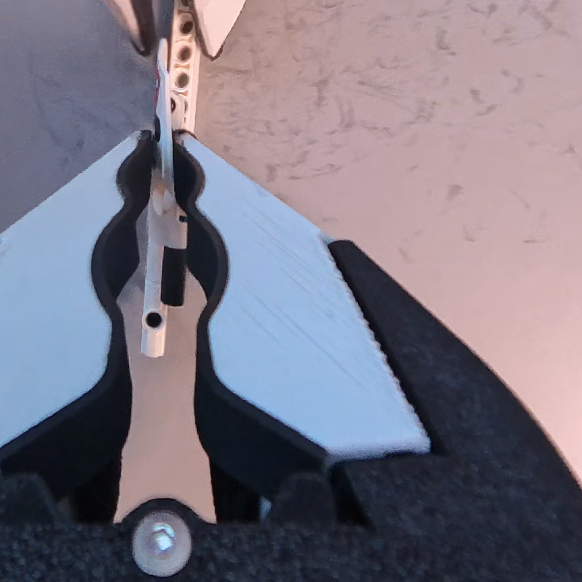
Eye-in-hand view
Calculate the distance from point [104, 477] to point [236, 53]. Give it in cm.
About 15.3 centimeters, straight-line.

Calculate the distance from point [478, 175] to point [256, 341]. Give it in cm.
About 10.8 centimeters, straight-line.

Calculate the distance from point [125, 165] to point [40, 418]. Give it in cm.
About 6.4 centimeters, straight-line.

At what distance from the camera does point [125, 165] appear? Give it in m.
Depth: 0.112 meters.

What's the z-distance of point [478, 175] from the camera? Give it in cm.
Estimated at 16.4 centimeters.

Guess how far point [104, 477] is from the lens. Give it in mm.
198 millimeters, roughly.

